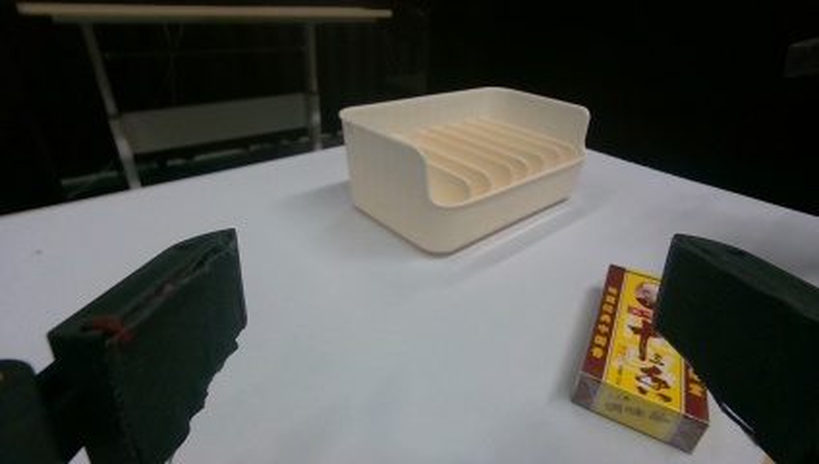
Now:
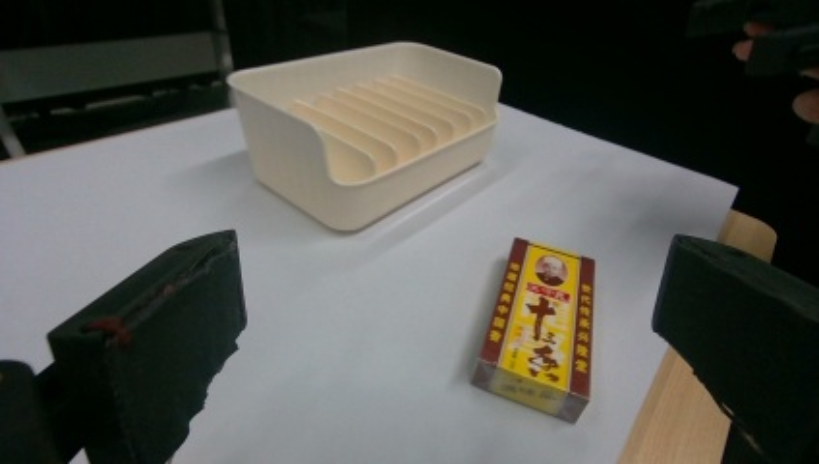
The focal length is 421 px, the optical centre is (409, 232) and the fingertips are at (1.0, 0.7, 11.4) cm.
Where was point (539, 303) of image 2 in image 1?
[642, 325]
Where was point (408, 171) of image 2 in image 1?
[500, 198]
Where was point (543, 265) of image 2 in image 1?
[643, 291]
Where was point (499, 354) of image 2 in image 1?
[603, 370]
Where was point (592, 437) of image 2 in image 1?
out of view
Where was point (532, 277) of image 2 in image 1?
[632, 301]
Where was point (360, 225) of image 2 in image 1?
[452, 248]
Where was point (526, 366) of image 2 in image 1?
[633, 384]
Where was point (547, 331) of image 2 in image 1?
[654, 352]
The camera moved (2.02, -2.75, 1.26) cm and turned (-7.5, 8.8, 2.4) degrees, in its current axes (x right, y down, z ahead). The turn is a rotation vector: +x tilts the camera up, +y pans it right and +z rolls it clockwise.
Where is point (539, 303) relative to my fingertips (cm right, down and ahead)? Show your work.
In image 1: (642, 325)
Lens distortion: small
Corrected for the turn = (642, 325) rotated by (7.5, -8.8, -2.4) degrees = (563, 256)
Shift in y = 256 - 303 = -47 px
Pixels from centre = 256 - 232 = 24 px
Depth = (focal length × move down - pixels from centre × move ahead) / shift = (421 × (-2.75) - 24 × 1.26) / (-47) = (-1157.75 - 30.24) / (-47) = -1187.99 / (-47) = 25.3 cm
Right of the camera = (x - centre x) × depth / focal length = (539 - 409) × 25.3 / 421 = 7.8 cm
Down from the camera = (y - centre y) × depth / focal length = (303 - 232) × 25.3 / 421 = 4.3 cm
From the fingertips = (right, down, depth) - fingertips = (7.8, 4.3, 25.3) - (1.0, 0.7, 11.4) = (6.8, 3.6, 13.9) cm
Is that point where the fingertips would close? no
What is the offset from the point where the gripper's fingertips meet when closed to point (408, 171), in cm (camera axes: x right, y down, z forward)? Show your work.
In image 1: (500, 198)
Lens distortion: small
Corrected for the turn = (500, 198) rotated by (7.5, -8.8, -2.4) degrees = (432, 140)
Shift in y = 140 - 171 = -31 px
Pixels from centre = 140 - 232 = -92 px
Depth = (focal length × move down - pixels from centre × move ahead) / shift = (421 × (-2.75) - (-92) × 1.26) / (-31) = (-1157.75 - (-115.92)) / (-31) = -1041.83 / (-31) = 33.6 cm
Right of the camera = (x - centre x) × depth / focal length = (408 - 409) × 33.6 / 421 = -0.1 cm
Down from the camera = (y - centre y) × depth / focal length = (171 - 232) × 33.6 / 421 = -4.9 cm
From the fingertips = (right, down, depth) - fingertips = (-0.1, -4.9, 33.6) - (1.0, 0.7, 11.4) = (-1.1, -5.6, 22.2) cm
Is that point where the fingertips would close? no
